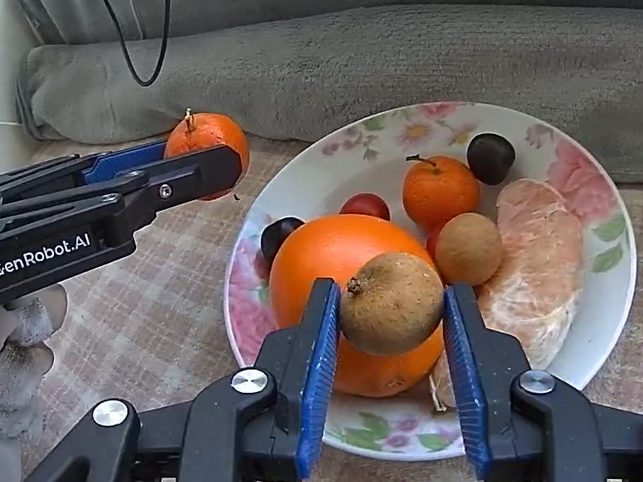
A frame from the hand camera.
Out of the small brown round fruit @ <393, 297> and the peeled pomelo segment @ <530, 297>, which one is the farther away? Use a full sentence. Between the peeled pomelo segment @ <530, 297> and the small brown round fruit @ <393, 297>, the one that lies farther from the camera is the peeled pomelo segment.
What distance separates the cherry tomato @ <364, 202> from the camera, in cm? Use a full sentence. The camera is separated from the cherry tomato @ <364, 202> by 22.3 cm.
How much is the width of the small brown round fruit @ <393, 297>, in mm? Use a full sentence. To fit around the small brown round fruit @ <393, 297>, the fingers should spread 25 mm.
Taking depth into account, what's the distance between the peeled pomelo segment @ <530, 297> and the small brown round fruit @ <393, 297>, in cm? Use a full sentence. The segment joining the peeled pomelo segment @ <530, 297> and the small brown round fruit @ <393, 297> has a length of 6.3 cm.
